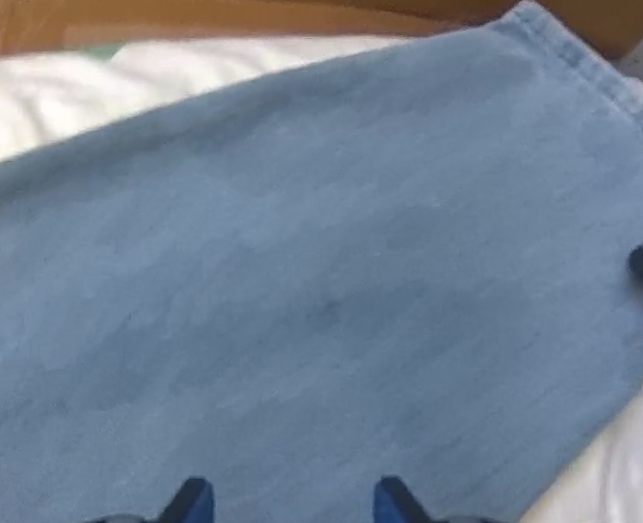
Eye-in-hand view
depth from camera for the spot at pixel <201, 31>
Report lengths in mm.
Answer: Close to 369 mm.
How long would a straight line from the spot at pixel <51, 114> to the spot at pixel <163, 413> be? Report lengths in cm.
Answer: About 14 cm, straight-line.
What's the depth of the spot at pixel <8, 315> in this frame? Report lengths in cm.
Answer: It's about 22 cm away.
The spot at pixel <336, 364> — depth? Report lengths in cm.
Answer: Around 25 cm.
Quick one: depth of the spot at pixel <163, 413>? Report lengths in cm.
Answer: I'd say 23 cm.
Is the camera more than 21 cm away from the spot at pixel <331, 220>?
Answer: Yes.
